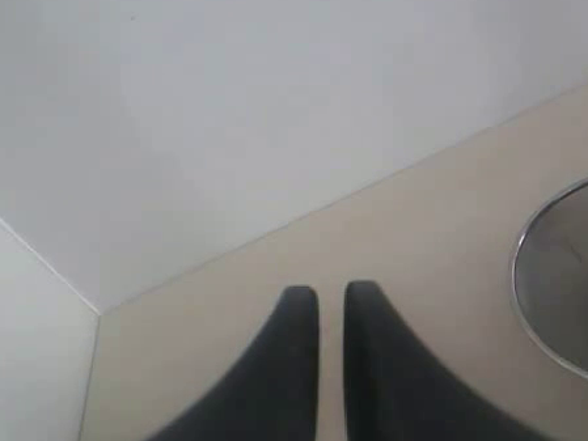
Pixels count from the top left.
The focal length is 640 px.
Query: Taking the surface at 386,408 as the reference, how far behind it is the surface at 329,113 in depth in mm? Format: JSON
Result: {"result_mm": 647}
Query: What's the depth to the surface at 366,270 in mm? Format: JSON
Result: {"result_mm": 681}
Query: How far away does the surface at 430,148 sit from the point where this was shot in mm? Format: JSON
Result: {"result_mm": 764}
